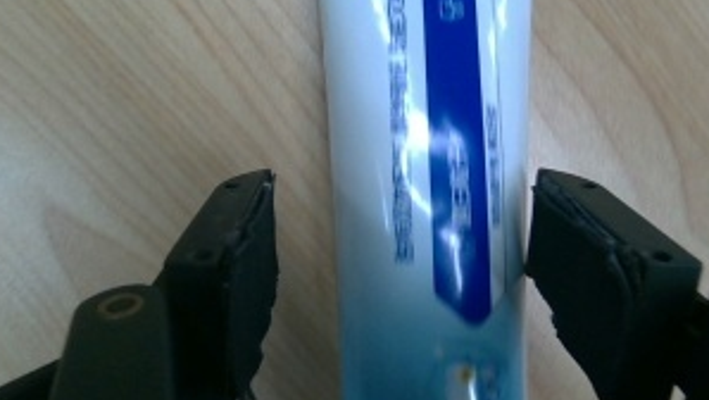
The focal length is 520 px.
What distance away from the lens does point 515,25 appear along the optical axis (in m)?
0.10

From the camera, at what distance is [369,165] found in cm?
10.5

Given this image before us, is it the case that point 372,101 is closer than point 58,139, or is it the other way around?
point 372,101

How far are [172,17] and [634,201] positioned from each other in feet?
0.41

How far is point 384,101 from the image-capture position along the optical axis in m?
0.10

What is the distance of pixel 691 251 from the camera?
0.13 m

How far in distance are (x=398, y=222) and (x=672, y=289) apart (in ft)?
0.16

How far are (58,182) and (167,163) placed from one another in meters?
0.03

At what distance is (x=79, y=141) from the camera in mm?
126

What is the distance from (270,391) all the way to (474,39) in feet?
0.31

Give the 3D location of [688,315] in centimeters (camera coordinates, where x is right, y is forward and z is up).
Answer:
(4.4, 6.9, -1.5)

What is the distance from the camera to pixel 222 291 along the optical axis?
2.70 inches

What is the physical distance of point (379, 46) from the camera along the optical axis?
10.5 centimetres

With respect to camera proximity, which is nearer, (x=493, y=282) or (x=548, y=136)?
(x=493, y=282)

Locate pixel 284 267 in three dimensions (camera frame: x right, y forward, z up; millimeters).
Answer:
(-17, 129, -17)

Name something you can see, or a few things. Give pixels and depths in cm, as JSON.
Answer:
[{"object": "tube", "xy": [427, 189], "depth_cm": 10.1}]

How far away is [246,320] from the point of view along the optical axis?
7.8 cm

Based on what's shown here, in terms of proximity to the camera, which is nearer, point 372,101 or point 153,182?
point 372,101
